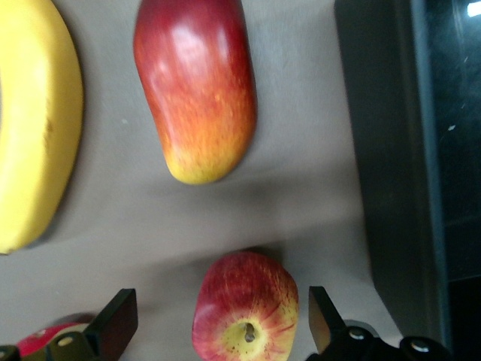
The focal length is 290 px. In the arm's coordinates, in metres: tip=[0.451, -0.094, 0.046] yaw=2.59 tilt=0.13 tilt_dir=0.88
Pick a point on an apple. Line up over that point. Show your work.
Apple: pixel (246, 316)
Going straight down, the gripper lands at: (225, 286)
Offset right in the picture ≈ 0.012 m
Offset up in the picture ≈ -0.014 m
Picture right, in the arm's axes = (cos(yaw), sin(yaw)) = (cos(2.59), sin(2.59)) = (-0.852, 0.524)
Picture up, in the arm's axes = (-sin(yaw), cos(yaw)) = (-0.524, -0.852)
Move = offset right × picture right + offset up × picture up = 0.012 × (-0.852, 0.524) + (-0.014) × (-0.524, -0.852) = (-0.003, 0.018) m
New position = tip + move = (0.451, -0.094) + (-0.003, 0.018) = (0.448, -0.076) m
Length of the move = √((-0.003)² + 0.018²) = 0.018 m
Lined up to begin with (within 0.02 m)? 0.018 < 0.02, so yes
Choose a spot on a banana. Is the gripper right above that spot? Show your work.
Banana: pixel (40, 77)
Going straight down, the gripper lands at: (225, 286)
Offset right in the picture ≈ -0.103 m
Offset up in the picture ≈ 0.122 m
Picture right, in the arm's axes = (cos(yaw), sin(yaw)) = (cos(2.59), sin(2.59)) = (-0.852, 0.524)
Picture up, in the arm's axes = (-sin(yaw), cos(yaw)) = (-0.524, -0.852)
Move = offset right × picture right + offset up × picture up = -0.103 × (-0.852, 0.524) + 0.122 × (-0.524, -0.852) = (0.024, -0.158) m
New position = tip + move = (0.451, -0.094) + (0.024, -0.158) = (0.475, -0.252) m
Length of the move = √(0.024² + (-0.158)²) = 0.160 m
Lined up (within 0.02 m)? 0.160 ≥ 0.02, so no
